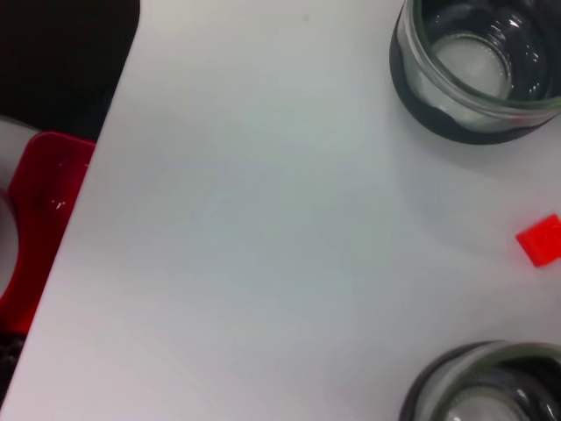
Tell me the distance from the viewpoint to the loose red block near [541, 239]. Measure in millimetres. Digits only. 222
I'm wondering how far the point at [95, 184] is from the loose red block near [541, 239]. Measure in millimetres. Digits only. 188
Along the viewing direction, how far away is the point at [468, 137] (millimetres)? Digits only. 221
What's the distance to the point at [267, 264] from the camera position (millimetres)? Digits only. 223
